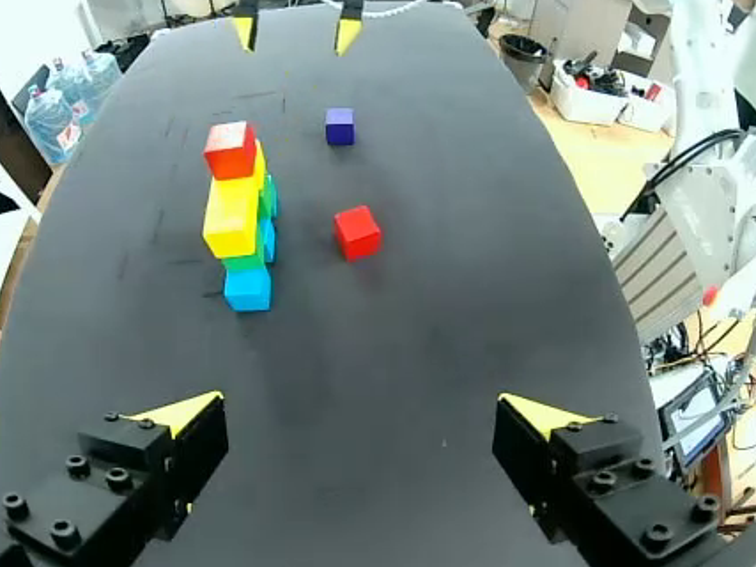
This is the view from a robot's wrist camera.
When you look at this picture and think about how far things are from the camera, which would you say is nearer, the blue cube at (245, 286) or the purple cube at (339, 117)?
the blue cube

